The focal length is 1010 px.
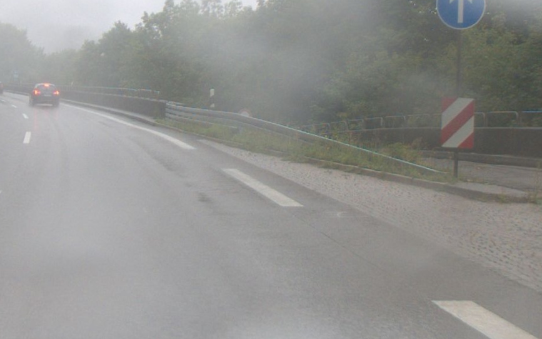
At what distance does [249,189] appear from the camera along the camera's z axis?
15.7 m

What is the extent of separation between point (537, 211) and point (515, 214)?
0.33m

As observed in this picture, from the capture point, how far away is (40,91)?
6404cm

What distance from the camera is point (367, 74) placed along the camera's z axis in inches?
647

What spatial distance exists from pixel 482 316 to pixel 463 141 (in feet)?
31.5

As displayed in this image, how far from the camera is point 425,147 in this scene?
649 inches

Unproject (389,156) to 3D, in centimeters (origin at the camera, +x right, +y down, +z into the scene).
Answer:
(207, -24, 1833)

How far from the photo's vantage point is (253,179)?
16.8m

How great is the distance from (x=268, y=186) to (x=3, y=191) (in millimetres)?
4222

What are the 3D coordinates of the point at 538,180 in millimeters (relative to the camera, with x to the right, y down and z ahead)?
(4093, 142, 16255)

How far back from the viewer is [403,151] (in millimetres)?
16621

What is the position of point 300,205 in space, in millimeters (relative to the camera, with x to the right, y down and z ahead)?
(377, 447, 13607)

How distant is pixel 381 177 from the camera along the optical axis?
54.5 ft

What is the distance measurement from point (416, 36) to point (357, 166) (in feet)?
11.1

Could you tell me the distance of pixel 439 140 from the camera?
16.4m

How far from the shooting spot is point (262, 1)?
69.9 meters
